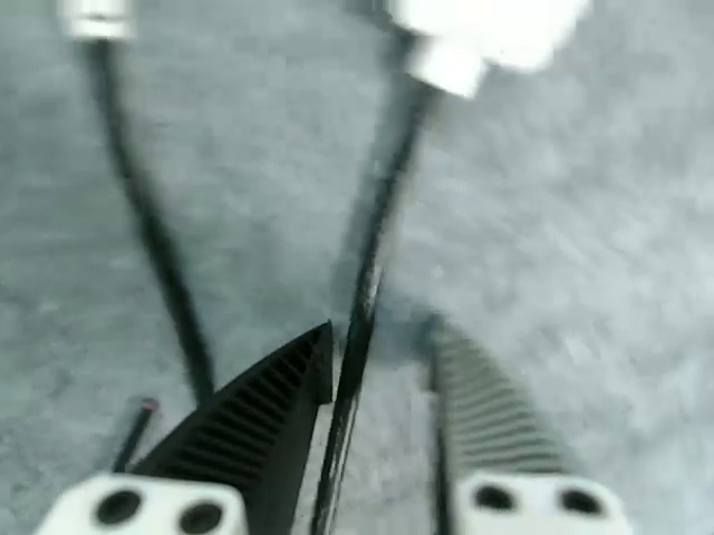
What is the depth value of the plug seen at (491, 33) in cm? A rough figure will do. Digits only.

7

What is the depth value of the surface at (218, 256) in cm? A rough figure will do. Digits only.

9

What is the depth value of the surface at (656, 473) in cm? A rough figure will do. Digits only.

11

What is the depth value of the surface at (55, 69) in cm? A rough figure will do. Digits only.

8

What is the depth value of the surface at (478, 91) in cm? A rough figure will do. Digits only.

8

